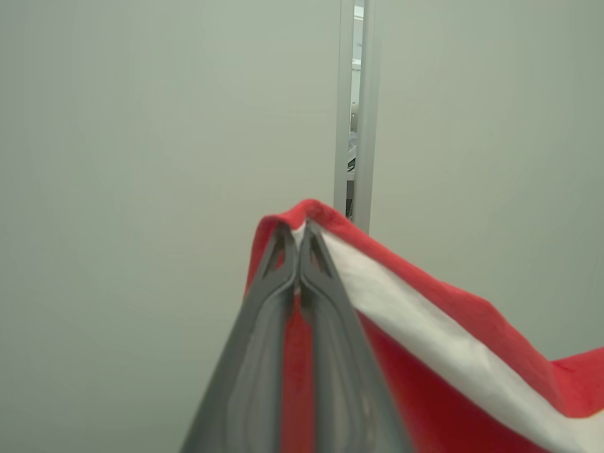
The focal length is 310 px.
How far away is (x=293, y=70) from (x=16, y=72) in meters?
0.41

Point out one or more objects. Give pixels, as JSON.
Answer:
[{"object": "garment", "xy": [450, 339]}]

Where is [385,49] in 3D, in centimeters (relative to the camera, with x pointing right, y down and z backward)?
(13.3, -28.0, -47.8)

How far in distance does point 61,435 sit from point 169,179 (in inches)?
22.03

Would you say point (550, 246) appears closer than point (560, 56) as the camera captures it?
No

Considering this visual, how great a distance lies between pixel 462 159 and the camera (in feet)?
1.82

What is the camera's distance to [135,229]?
1.693 feet

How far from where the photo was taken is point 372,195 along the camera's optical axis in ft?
1.73

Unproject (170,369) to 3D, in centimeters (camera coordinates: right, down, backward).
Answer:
(-26.4, 28.7, -60.9)

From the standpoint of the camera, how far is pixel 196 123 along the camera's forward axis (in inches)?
18.01

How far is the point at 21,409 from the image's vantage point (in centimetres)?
53.2

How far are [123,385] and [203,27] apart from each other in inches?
25.93

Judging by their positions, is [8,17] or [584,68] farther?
[584,68]

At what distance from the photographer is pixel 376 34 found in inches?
18.37

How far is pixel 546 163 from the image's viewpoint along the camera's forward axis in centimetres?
59.9

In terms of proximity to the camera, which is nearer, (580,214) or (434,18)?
(434,18)

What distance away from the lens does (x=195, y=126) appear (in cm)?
45.8

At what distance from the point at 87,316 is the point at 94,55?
17.45 inches
